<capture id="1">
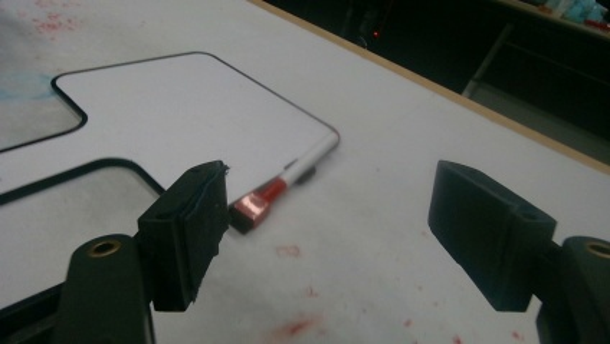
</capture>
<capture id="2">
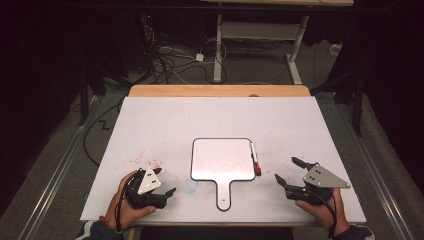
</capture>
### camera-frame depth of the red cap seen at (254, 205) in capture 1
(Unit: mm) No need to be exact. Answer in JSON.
{"result_mm": 192}

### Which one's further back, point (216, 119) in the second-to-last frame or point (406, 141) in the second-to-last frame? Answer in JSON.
{"result": "point (406, 141) in the second-to-last frame"}

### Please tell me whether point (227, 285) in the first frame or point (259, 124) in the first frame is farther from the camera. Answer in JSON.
{"result": "point (259, 124) in the first frame"}

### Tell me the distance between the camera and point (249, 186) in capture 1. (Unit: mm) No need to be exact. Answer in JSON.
{"result_mm": 212}

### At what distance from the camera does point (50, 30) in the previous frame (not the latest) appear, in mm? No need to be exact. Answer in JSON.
{"result_mm": 324}

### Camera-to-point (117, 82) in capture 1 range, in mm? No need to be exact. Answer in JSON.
{"result_mm": 273}

